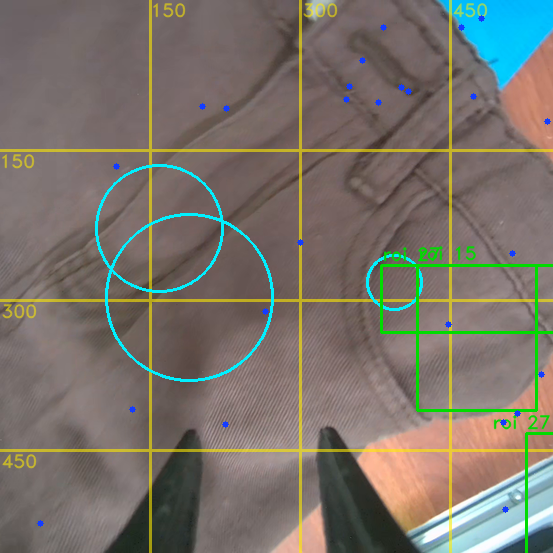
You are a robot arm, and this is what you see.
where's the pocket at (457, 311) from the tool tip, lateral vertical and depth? 70 millimetres to the right, then 27 millimetres up, then 28 millimetres forward
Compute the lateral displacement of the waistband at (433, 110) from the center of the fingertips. 62 millimetres to the right
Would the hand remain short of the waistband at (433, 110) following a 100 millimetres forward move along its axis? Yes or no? no
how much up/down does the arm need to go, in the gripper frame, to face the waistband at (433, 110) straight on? 86 millimetres up
